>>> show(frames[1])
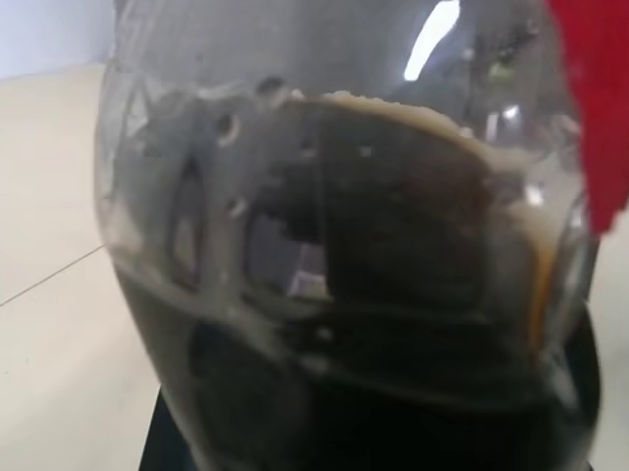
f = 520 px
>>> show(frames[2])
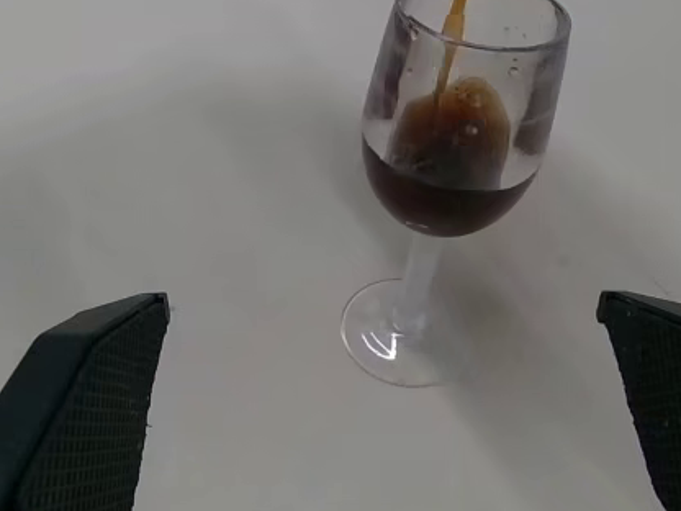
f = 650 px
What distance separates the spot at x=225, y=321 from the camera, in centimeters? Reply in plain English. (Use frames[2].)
The scene depth at the spot at x=225, y=321 is 33.4 cm.
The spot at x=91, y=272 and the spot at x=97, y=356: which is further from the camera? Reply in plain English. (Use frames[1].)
When the spot at x=91, y=272 and the spot at x=97, y=356 are compared by camera distance, the farther is the spot at x=91, y=272.
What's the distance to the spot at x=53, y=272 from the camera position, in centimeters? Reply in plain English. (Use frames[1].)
As far as I can tell, the spot at x=53, y=272 is 30.7 cm from the camera.
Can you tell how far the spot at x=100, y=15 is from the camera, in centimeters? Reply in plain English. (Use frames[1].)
The distance from the camera to the spot at x=100, y=15 is 79.0 cm.
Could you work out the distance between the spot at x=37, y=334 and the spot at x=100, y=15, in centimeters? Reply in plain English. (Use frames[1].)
The vector from the spot at x=37, y=334 to the spot at x=100, y=15 has a length of 69.4 cm.
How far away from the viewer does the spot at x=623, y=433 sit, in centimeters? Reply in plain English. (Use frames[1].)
The z-distance from the camera to the spot at x=623, y=433 is 25.6 cm.
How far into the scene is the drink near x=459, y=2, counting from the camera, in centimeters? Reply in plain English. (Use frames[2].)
The range from the camera to the drink near x=459, y=2 is 21.8 cm.
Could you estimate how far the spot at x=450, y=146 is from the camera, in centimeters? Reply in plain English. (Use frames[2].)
The photo places the spot at x=450, y=146 at a depth of 21.4 cm.
